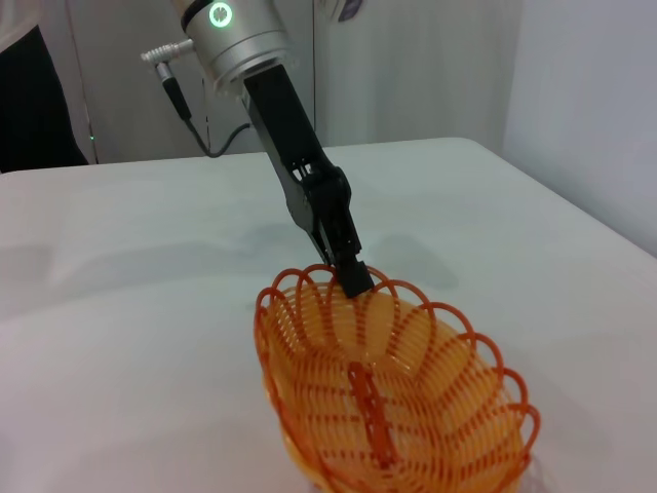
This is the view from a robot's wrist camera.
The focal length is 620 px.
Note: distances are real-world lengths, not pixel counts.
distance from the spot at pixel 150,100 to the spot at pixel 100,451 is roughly 72 in
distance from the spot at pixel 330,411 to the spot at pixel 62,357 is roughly 8 in
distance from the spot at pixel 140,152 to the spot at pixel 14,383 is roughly 71 in
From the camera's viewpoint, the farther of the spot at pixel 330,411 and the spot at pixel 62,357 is the spot at pixel 62,357.
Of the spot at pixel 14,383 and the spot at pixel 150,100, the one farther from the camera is the spot at pixel 150,100.
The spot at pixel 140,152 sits 83 in from the camera.
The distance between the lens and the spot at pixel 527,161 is 32 in.
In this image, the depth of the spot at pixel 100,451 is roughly 14 in.
